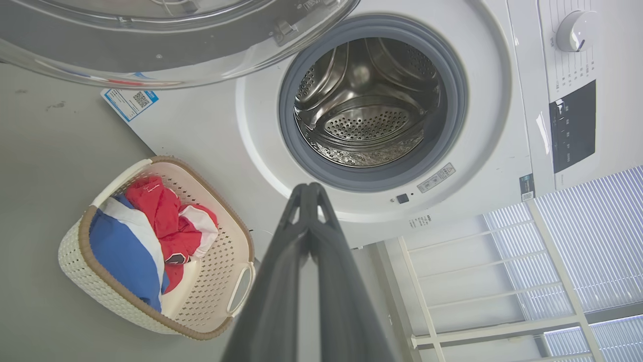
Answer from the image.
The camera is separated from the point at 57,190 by 40.0 cm.
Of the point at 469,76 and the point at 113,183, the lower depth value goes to the point at 113,183.
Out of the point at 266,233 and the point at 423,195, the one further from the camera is the point at 266,233.
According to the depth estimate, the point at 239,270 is 52.6 cm from the camera.
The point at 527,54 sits 36.3 cm from the camera.
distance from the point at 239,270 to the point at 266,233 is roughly 13.6 cm
